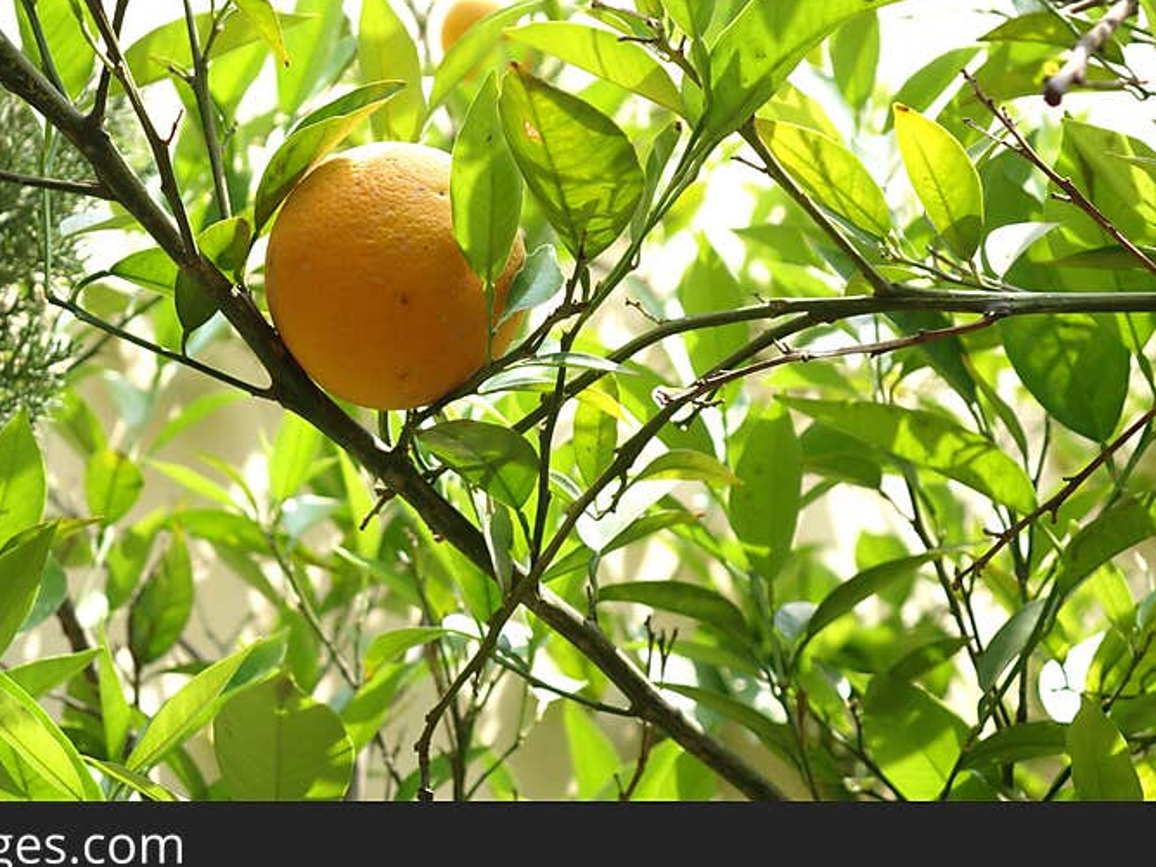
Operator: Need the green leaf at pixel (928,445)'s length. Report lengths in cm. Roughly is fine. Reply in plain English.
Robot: In the real world, the longest dimension of the green leaf at pixel (928,445) is about 9 centimeters.
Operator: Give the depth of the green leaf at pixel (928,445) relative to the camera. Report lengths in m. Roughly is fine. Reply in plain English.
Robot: From the viewpoint of this photo, the green leaf at pixel (928,445) is 0.74 meters away.
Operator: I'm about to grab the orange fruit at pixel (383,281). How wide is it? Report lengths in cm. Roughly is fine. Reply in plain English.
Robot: The span of the orange fruit at pixel (383,281) from edge to edge is 7 centimeters.
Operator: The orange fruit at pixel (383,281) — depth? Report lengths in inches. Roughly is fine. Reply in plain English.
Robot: Measured from the camera, the orange fruit at pixel (383,281) is 23 inches away.
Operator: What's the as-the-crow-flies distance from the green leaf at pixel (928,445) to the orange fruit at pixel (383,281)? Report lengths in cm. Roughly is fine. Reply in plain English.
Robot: The segment joining the green leaf at pixel (928,445) and the orange fruit at pixel (383,281) has a length of 24 centimeters.
